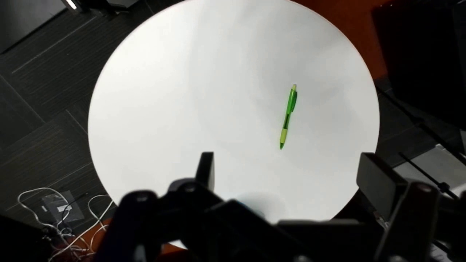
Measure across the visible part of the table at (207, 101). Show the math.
True span ≈ 57.7 cm
Edges: (94, 88), (379, 123)
Apparent span = √((379 - 94)² + (123 - 88)²) = 287 px
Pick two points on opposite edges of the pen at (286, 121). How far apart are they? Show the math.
True span ≈ 13.6 cm
Edges: (281, 148), (295, 84)
Apparent span = √((295 - 281)² + (148 - 84)²) = 66 px
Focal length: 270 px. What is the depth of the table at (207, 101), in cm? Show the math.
Distance from the camera = focal length × true span / apparent span = 270 × 57.7 / 287 = 54.3 cm
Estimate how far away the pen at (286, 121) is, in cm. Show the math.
Distance from the camera = focal length × true span / apparent span = 270 × 13.6 / 66 = 55.6 cm
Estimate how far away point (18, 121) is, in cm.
126.9
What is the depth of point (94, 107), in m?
0.505
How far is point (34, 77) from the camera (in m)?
1.194
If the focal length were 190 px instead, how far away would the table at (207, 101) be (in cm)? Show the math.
Distance from the camera = focal length × true span / apparent span = 190 × 57.7 / 287 = 38.2 cm
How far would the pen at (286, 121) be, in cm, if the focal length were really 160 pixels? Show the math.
Distance from the camera = focal length × true span / apparent span = 160 × 13.6 / 66 = 33.0 cm
